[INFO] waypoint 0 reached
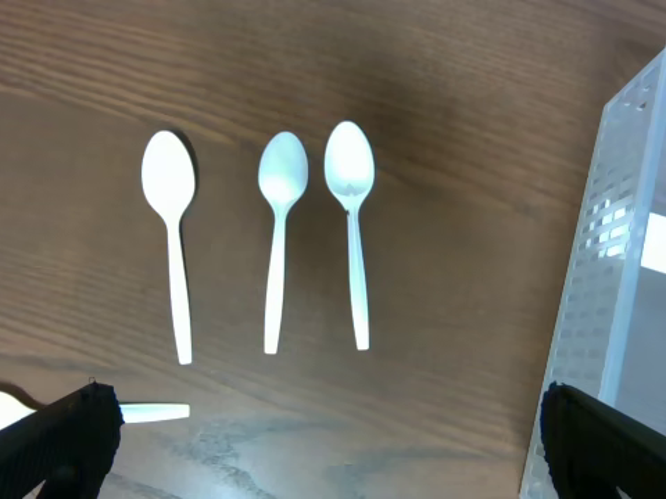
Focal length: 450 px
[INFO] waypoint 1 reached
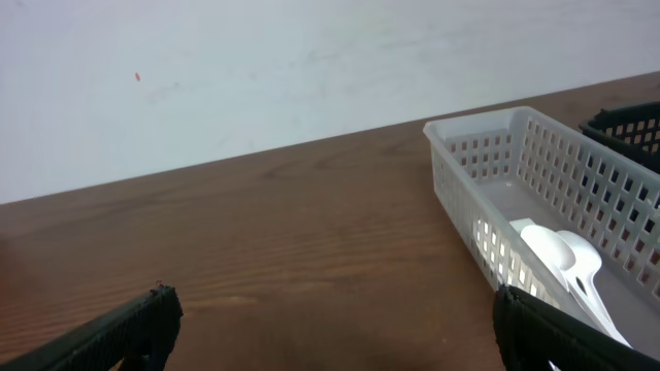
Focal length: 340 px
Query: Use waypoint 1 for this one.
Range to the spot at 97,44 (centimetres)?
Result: 49.2
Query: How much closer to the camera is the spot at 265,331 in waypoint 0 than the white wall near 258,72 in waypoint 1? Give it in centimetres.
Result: 22.6
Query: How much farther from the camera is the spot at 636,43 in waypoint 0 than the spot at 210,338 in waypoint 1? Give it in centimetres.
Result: 10.4
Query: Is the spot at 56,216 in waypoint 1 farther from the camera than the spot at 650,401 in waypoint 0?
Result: Yes.
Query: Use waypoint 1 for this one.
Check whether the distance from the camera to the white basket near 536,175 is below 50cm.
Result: Yes.
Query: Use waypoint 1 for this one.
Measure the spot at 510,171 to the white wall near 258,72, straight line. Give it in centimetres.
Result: 40.5
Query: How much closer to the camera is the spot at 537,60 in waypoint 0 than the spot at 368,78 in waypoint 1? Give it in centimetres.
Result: 20.4
